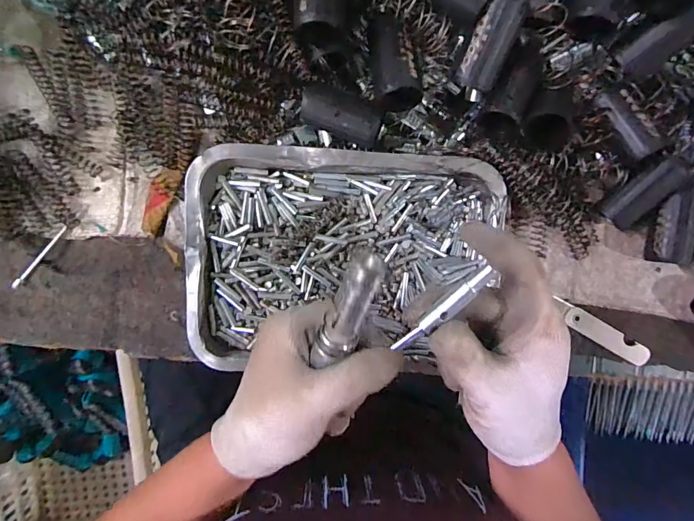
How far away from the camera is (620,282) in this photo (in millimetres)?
378

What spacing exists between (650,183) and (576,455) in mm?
390

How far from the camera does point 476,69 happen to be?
0.299m

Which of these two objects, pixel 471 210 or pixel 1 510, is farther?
pixel 1 510

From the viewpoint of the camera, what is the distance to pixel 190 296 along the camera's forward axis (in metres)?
0.347

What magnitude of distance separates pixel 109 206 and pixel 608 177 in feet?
1.399

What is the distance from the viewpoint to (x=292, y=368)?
0.795ft

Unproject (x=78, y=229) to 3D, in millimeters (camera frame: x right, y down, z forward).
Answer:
(-234, -27, 372)

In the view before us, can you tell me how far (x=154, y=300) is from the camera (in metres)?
0.375

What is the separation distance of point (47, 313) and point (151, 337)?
0.092 metres

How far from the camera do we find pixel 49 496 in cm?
99.2

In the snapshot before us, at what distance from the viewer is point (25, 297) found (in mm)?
373

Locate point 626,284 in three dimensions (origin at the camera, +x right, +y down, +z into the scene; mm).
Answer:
(255, 22, 379)

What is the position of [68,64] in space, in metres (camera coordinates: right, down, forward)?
(-0.232, -0.163, 0.355)

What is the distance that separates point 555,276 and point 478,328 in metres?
0.152

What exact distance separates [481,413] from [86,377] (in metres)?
0.641

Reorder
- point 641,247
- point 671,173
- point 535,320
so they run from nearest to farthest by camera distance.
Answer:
point 535,320, point 671,173, point 641,247

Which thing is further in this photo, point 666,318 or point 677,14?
point 666,318

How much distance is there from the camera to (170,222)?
0.371m

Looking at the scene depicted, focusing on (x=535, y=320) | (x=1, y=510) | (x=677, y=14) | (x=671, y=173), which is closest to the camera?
(x=535, y=320)

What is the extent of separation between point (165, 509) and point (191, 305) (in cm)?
14.4

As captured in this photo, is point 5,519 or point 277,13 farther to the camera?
point 5,519

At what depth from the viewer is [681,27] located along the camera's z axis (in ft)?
0.964
